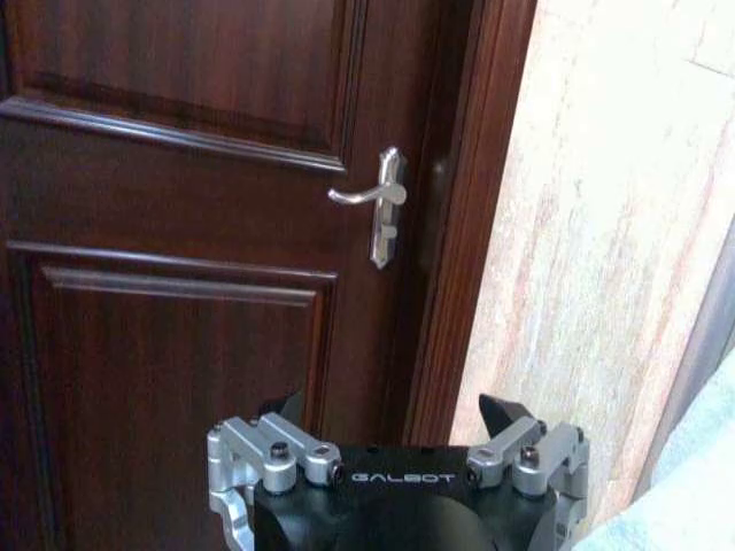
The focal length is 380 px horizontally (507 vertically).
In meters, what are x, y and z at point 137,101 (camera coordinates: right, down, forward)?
(-0.323, -0.181, 0.511)

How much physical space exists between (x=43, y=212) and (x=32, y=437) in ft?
0.94

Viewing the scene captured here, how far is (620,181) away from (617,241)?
7.9 cm

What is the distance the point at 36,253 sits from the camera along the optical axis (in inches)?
20.86

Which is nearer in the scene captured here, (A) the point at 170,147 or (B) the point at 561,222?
(A) the point at 170,147

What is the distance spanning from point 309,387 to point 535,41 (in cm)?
55.0

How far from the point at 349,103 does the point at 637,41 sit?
0.43 metres

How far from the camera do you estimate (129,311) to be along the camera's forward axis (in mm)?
581

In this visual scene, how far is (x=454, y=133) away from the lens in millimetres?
537

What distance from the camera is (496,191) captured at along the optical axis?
53.7cm

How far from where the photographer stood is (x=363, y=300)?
66.9 cm

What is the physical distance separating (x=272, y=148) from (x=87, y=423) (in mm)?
458

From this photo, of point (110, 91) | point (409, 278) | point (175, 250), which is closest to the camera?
point (110, 91)

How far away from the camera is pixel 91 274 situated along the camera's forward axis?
55.4cm

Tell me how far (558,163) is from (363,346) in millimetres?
396

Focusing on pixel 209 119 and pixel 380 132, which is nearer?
pixel 209 119

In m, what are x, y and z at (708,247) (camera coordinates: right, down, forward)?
(0.625, -0.043, 0.700)

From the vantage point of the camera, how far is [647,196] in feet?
2.08

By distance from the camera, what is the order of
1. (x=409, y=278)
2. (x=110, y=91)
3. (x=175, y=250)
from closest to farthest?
(x=110, y=91), (x=175, y=250), (x=409, y=278)

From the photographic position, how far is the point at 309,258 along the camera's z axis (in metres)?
0.63

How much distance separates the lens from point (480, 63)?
496 mm

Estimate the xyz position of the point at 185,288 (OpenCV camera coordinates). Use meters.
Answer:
(-0.297, 0.012, 0.591)

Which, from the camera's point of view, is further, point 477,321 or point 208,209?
point 477,321
